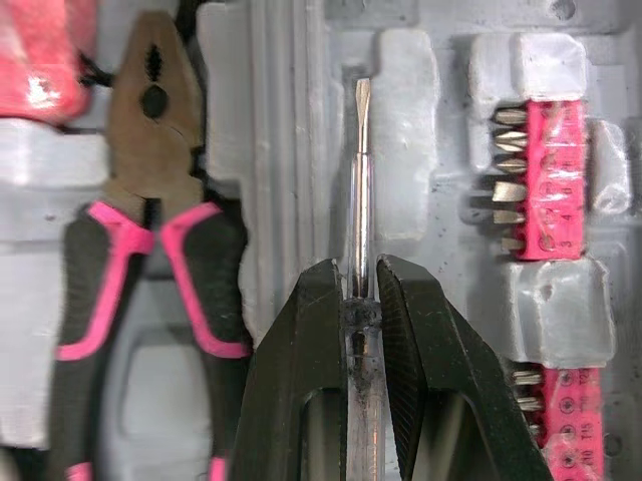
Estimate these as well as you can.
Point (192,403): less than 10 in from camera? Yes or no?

Yes

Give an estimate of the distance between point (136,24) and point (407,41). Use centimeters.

approx 7.9 cm

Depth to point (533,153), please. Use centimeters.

The depth is 11.6 cm.

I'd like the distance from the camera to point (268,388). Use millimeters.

About 61 mm.

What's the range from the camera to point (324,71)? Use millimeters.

I'd say 112 mm.

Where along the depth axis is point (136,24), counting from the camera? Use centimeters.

The camera is 11.2 cm from point (136,24).

